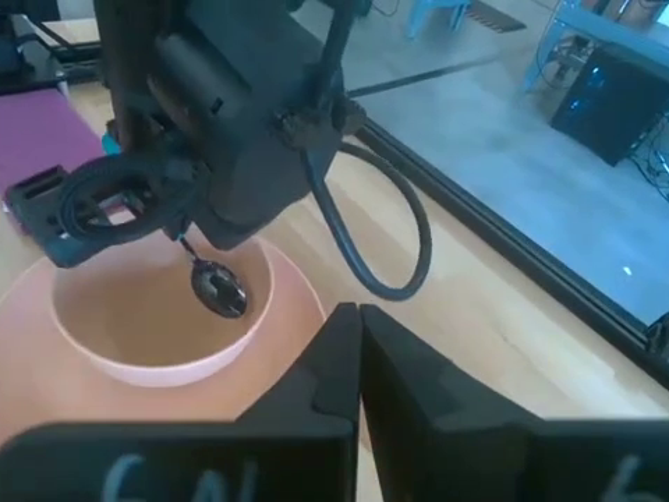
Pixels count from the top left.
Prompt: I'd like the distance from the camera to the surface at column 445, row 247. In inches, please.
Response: 21.2 inches.

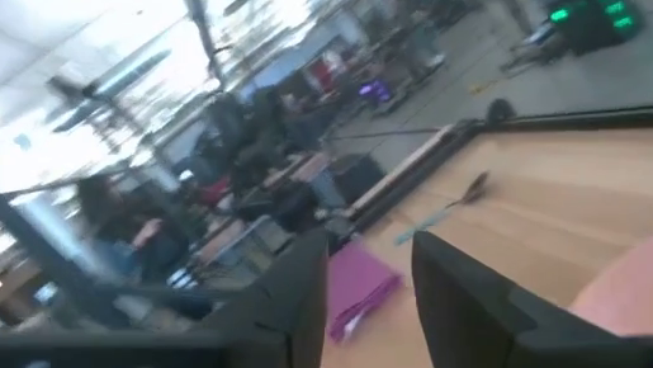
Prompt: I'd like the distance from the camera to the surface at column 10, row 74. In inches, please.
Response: 135.6 inches.

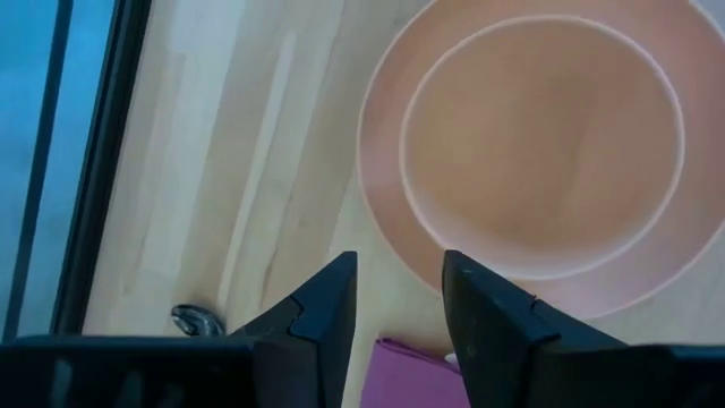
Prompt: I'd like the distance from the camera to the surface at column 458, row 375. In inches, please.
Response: 11.0 inches.

